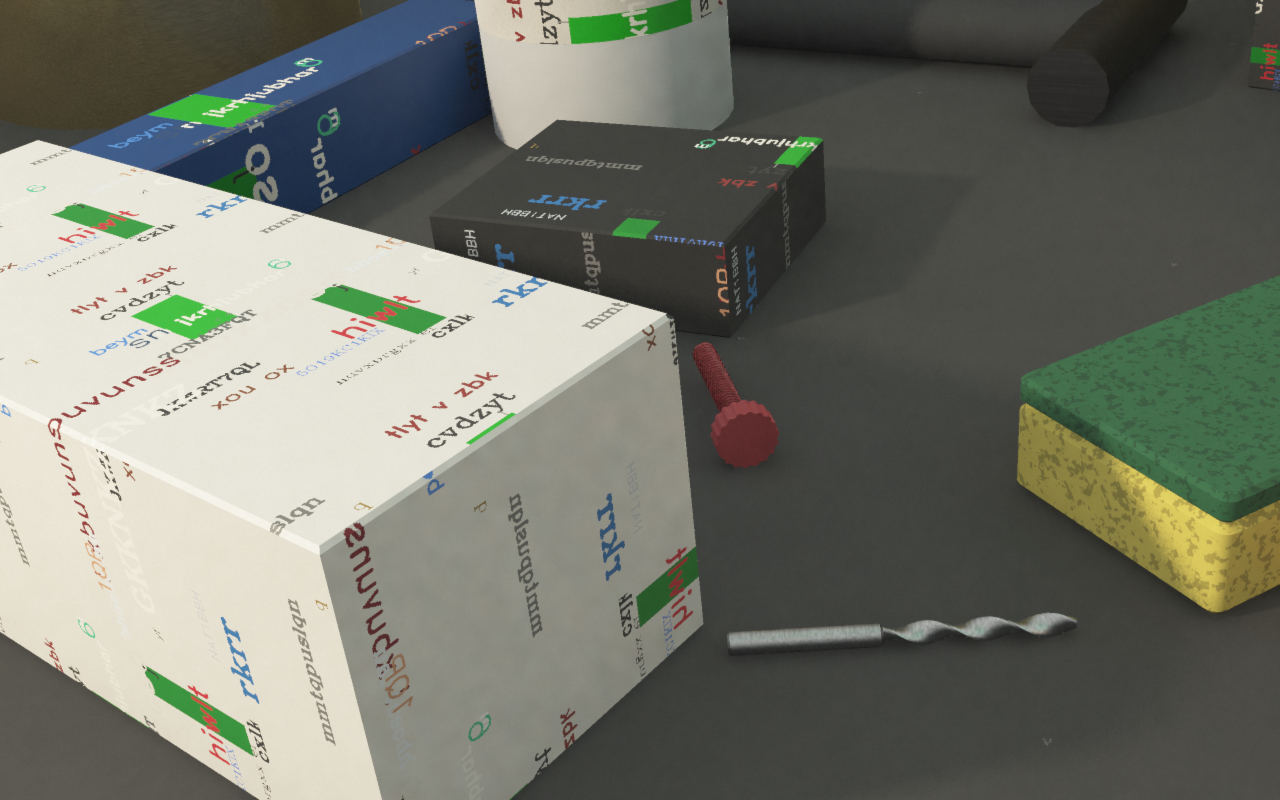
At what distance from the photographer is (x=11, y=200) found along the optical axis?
0.330 m

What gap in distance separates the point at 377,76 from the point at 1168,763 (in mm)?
354

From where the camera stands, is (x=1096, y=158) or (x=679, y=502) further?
(x=1096, y=158)

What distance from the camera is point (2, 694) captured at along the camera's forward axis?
28.9 cm

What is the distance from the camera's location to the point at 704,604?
29.2 cm

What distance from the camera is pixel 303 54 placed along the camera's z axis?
1.702 feet

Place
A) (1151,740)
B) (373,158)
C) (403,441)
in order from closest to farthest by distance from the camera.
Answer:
(403,441) < (1151,740) < (373,158)

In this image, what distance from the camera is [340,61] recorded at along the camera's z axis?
0.507 metres

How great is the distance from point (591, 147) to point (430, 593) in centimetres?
24.2

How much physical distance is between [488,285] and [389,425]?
0.048 metres

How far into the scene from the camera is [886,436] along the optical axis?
33.8 cm

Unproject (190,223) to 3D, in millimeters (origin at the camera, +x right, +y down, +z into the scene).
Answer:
(-93, -37, 308)

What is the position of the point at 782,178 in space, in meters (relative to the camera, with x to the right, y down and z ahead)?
(0.039, -0.060, 0.405)

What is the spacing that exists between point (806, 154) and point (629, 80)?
97mm

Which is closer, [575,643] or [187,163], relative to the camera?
[575,643]

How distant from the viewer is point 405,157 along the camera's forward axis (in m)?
0.521

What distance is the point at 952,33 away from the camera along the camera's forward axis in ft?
1.768
